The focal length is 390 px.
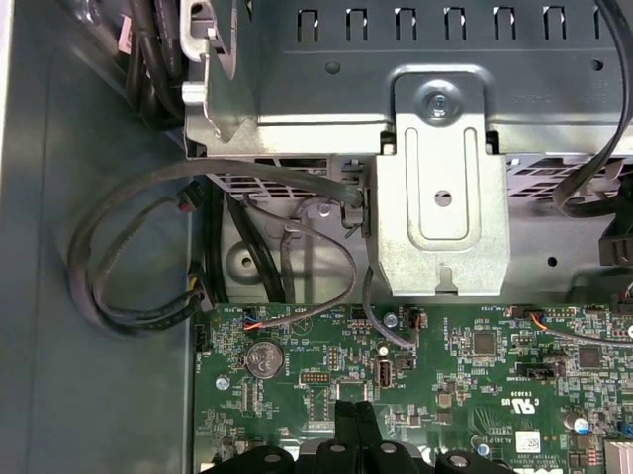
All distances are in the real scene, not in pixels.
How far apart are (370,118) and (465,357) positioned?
14.6 cm

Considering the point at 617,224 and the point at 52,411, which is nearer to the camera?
the point at 52,411

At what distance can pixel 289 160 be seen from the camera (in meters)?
0.156

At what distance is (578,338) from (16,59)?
26.9 cm

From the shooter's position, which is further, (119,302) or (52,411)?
(119,302)

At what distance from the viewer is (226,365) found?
0.220 metres

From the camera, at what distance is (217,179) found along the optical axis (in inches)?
7.40

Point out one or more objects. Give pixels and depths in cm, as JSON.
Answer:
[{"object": "metal drive cage", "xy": [434, 188], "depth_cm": 14.3}, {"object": "coin battery", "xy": [262, 357], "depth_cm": 21.4}]

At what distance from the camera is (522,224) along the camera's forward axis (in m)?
0.236

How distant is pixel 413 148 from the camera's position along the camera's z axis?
0.145 m

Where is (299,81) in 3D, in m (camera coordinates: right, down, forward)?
(-0.007, -0.062, 0.150)

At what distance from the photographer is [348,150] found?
0.148 meters

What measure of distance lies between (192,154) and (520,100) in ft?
0.421

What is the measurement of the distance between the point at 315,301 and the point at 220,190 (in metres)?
0.090

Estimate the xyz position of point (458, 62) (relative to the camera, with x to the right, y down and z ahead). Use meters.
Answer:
(0.054, -0.068, 0.148)

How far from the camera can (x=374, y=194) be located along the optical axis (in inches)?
5.86

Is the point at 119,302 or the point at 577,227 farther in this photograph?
the point at 577,227

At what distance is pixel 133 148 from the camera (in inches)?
6.20
